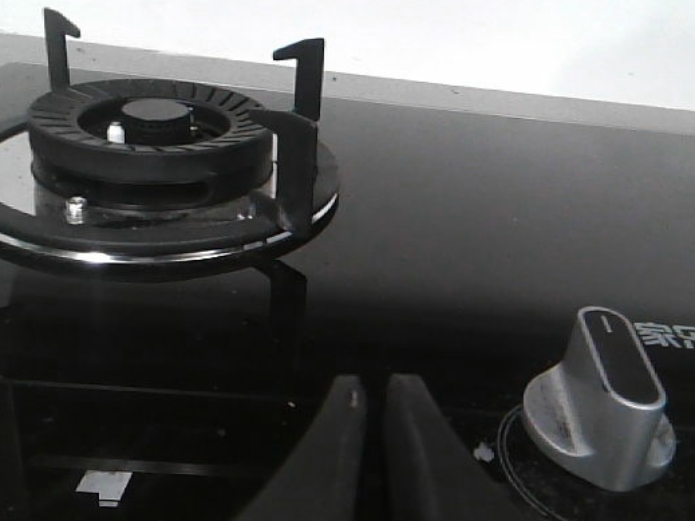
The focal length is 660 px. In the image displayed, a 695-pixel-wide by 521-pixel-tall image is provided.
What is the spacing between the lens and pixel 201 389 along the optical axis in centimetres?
20.7

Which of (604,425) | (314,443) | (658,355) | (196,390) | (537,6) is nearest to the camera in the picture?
(314,443)

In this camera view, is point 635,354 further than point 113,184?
No

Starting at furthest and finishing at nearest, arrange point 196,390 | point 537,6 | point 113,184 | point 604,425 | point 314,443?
1. point 537,6
2. point 113,184
3. point 196,390
4. point 604,425
5. point 314,443

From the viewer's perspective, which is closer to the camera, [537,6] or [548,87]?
[537,6]

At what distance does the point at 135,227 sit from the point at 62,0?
35.7cm

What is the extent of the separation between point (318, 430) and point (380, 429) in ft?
0.357

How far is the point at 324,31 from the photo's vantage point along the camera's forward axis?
547mm

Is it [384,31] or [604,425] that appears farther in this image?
[384,31]

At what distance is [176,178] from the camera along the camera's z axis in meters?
0.280

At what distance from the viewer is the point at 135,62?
20.55 inches

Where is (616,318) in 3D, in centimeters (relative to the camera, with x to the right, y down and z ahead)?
(7.7, 1.7, 18.7)

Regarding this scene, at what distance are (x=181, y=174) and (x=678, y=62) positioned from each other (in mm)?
467

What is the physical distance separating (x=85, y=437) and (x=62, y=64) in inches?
10.16

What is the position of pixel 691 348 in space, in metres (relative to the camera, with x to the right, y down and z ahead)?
(0.130, 0.033, 0.247)

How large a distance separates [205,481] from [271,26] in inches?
17.55

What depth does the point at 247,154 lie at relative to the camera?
30.1 cm

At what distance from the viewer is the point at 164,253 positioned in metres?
0.260

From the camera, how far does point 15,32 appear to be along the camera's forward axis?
0.552m

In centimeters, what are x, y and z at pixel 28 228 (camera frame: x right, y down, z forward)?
(-12.1, -1.2, 26.0)

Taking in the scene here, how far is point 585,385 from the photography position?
17.2cm

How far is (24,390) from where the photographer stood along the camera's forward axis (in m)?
0.201

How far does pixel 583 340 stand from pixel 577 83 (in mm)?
447
